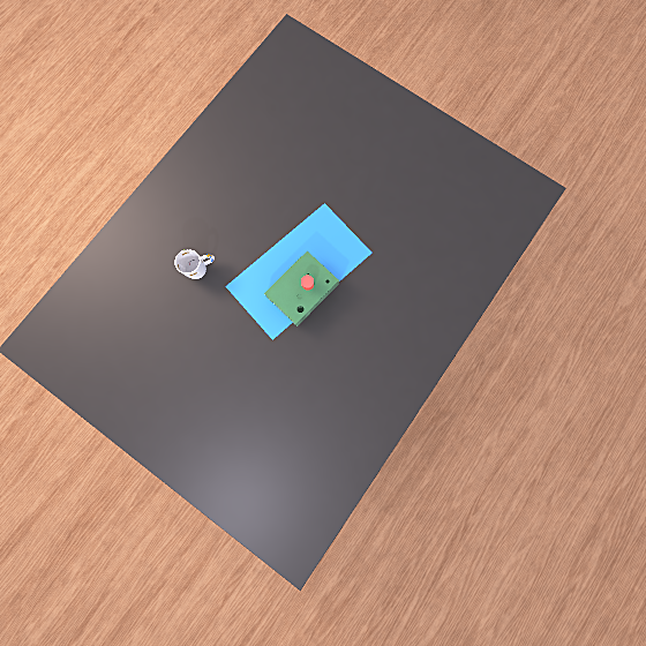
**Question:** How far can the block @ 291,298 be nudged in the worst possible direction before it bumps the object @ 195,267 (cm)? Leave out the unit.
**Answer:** 18.4

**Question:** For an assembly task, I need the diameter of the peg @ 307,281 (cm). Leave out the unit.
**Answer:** 3.7

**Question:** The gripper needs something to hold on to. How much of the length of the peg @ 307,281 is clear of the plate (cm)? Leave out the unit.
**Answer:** 2.6

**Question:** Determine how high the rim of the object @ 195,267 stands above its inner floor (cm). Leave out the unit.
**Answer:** 6.7

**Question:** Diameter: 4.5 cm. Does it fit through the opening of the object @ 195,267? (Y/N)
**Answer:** Y

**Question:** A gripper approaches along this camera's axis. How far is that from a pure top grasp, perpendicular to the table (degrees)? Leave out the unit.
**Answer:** 9

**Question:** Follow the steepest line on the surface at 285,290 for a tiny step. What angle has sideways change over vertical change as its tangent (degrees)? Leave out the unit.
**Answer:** 90

